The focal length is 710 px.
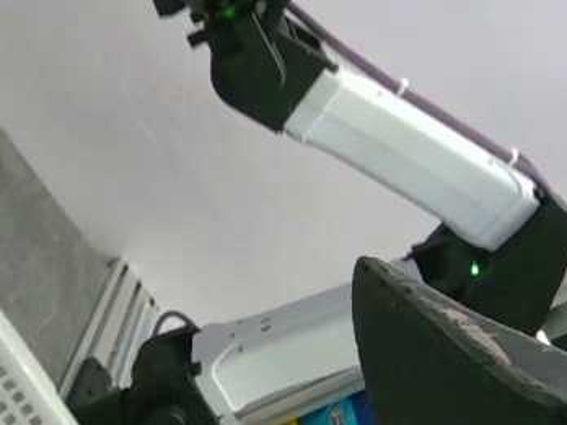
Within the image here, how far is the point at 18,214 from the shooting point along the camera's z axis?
2.388 ft

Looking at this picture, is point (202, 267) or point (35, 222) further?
point (202, 267)

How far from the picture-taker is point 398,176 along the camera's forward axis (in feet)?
1.62

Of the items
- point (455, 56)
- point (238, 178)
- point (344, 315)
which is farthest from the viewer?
point (238, 178)

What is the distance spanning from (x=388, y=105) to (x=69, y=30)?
460 mm

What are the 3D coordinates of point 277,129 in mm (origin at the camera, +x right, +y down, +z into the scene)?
(-6, -53, 457)

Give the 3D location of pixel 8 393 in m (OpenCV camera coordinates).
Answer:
(-0.182, 0.121, 0.447)

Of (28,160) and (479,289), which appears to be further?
(28,160)

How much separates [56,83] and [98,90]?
2.05 inches

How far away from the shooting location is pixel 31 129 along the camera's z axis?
805mm

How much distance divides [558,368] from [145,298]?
33.28 inches

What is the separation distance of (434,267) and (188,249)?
407 mm

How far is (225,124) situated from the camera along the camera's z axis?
83.0 centimetres

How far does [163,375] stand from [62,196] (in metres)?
0.34

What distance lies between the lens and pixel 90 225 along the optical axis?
85.8cm

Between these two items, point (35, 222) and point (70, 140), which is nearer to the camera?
point (35, 222)

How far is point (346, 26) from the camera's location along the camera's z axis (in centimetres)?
78.5

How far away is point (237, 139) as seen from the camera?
0.84 meters

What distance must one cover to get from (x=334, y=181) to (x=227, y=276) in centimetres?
18.5

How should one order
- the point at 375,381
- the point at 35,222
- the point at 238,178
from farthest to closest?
the point at 238,178 → the point at 35,222 → the point at 375,381

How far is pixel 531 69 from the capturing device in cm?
81.2

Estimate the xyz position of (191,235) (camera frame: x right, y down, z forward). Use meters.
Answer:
(-0.119, 0.029, 0.888)

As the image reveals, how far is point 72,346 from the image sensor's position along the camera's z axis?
0.70 metres
